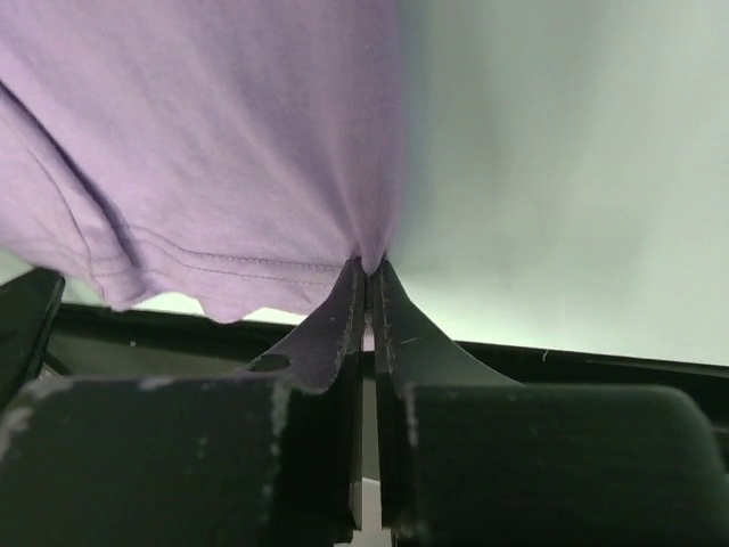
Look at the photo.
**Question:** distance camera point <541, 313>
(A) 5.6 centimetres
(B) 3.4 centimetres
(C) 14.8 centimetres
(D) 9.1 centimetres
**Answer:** (C)

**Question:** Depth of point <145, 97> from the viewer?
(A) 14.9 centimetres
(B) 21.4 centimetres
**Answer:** (A)

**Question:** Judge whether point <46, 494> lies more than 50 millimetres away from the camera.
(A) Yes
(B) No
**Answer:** (B)

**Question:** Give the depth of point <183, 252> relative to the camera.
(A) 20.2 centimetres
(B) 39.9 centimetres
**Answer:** (A)

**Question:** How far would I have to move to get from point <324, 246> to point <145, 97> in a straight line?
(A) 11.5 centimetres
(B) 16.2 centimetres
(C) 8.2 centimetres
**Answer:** (C)

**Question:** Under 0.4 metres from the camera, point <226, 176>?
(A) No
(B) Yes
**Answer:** (B)

